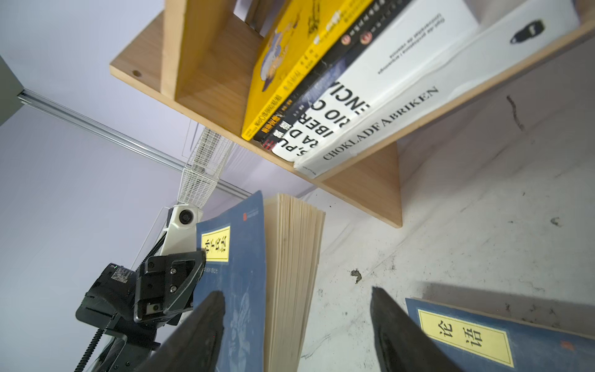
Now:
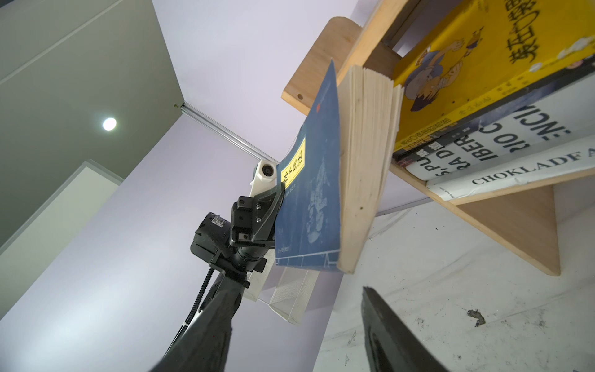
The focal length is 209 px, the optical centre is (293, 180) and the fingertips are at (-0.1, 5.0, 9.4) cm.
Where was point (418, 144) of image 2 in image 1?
[272, 125]
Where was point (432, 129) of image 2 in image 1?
[272, 107]
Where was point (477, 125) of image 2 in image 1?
[308, 102]
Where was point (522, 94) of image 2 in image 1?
[326, 70]
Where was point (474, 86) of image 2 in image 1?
[291, 62]
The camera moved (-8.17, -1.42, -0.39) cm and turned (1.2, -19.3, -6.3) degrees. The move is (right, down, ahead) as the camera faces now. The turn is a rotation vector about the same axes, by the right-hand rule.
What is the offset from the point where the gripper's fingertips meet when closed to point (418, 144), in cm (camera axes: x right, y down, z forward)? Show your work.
Same point in image 1: (272, 125)
Lens distortion: small
Without the rotation = (272, 125) rotated by (-1.2, 19.3, 6.3) degrees = (349, 130)
Shift in x = 349 − 418 = -69 px
Pixels from centre = 349 − 293 = 56 px
Depth = (focal length × move right − pixels from centre × move ahead) / shift = (209 × (-8.17) − 56 × (-0.39)) / (-69) = (-1707.53 − (-21.84)) / (-69) = -1685.69 / (-69) = 24.4 cm
Right of the camera ≈ 14.5 cm
Down from the camera ≈ -4.0 cm
Offset = (right, down, depth) − fingertips = (14.5, -4.0, 24.4) − (-0.1, 5.0, 9.4) = (14.6, -9.0, 15.0) cm
Between the fingers? no
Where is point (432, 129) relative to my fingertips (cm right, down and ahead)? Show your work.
Same point in image 1: (272, 107)
Lens distortion: small
Without the rotation = (272, 107) rotated by (-1.2, 19.3, 6.3) degrees = (351, 112)
Shift in x = 351 − 432 = -81 px
Pixels from centre = 351 − 293 = 58 px
Depth = (focal length × move right − pixels from centre × move ahead) / shift = (209 × (-8.17) − 58 × (-0.39)) / (-81) = (-1707.53 − (-22.62)) / (-81) = -1684.91 / (-81) = 20.8 cm
Right of the camera ≈ 13.8 cm
Down from the camera ≈ -4.8 cm
Offset = (right, down, depth) − fingertips = (13.8, -4.8, 20.8) − (-0.1, 5.0, 9.4) = (13.9, -9.8, 11.4) cm
Between the fingers? no
